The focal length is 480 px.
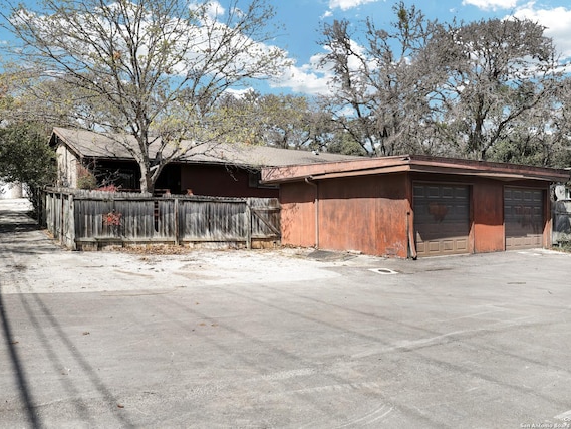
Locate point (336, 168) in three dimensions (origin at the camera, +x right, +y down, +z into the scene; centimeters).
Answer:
(168, -151, 1581)

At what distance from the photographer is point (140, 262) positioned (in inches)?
498

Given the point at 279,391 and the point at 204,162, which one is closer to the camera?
the point at 279,391

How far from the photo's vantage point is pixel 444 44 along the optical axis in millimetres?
29885

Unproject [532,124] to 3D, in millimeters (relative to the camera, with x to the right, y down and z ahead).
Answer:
(14637, -5354, 28578)

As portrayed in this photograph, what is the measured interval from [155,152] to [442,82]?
18.2 m

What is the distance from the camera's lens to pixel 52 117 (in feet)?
53.0

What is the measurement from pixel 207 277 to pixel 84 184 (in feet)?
35.2

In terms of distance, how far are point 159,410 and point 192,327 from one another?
2653mm

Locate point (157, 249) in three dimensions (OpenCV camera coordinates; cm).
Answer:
(-407, 111, 1525)

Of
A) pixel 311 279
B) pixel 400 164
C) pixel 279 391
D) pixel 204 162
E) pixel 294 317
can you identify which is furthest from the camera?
pixel 204 162

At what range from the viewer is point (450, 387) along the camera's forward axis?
420 cm

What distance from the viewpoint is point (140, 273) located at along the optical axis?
10958 mm

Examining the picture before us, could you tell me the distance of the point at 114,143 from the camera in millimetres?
20477

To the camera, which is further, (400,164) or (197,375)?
(400,164)

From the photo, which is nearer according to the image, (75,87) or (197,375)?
(197,375)

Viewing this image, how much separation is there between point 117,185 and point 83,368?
691 inches

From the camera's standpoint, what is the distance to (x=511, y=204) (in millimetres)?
17446

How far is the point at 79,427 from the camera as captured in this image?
11.0 feet

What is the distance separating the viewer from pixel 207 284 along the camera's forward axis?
982cm

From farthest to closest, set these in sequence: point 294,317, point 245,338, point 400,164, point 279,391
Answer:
point 400,164 → point 294,317 → point 245,338 → point 279,391

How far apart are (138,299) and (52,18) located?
11.3 metres

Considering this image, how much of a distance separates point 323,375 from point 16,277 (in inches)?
310
